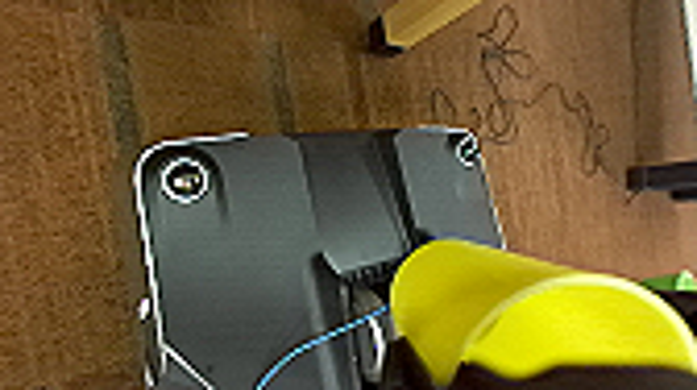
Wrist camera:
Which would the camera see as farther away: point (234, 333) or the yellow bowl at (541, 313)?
Point (234, 333).
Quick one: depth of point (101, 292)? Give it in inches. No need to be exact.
Roughly 26 inches.
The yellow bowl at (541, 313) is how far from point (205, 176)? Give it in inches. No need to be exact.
Roughly 17 inches.
